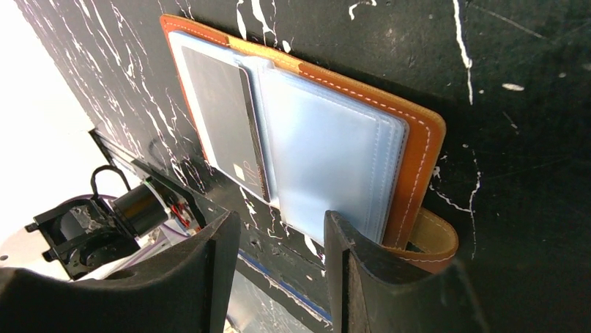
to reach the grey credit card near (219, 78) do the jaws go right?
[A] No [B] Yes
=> [A]
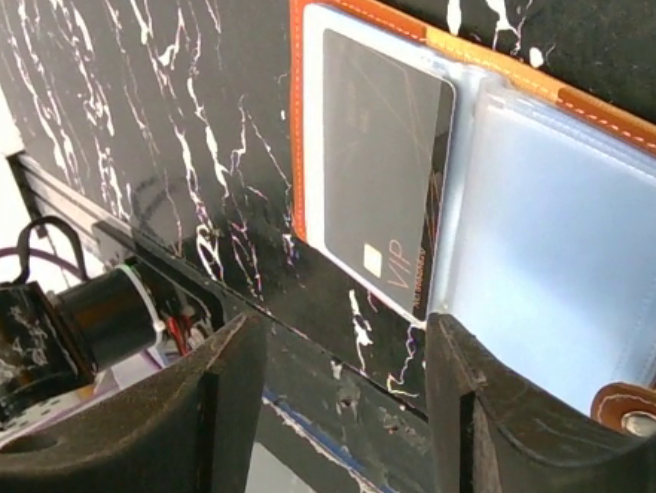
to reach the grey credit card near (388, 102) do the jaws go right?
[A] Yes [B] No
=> [A]
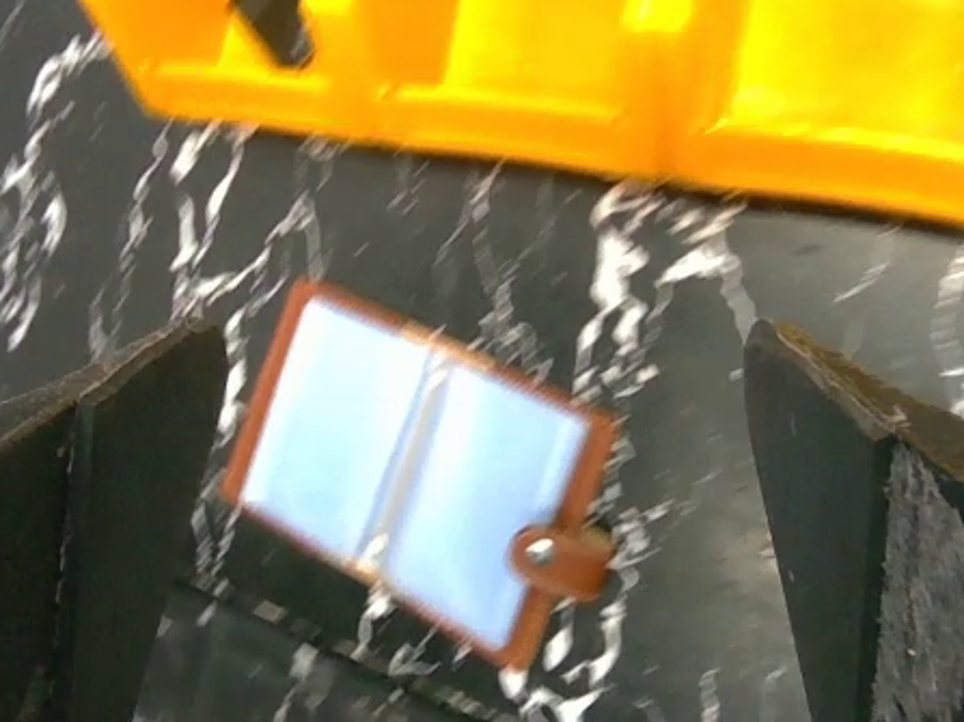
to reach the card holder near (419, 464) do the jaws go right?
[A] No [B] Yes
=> [A]
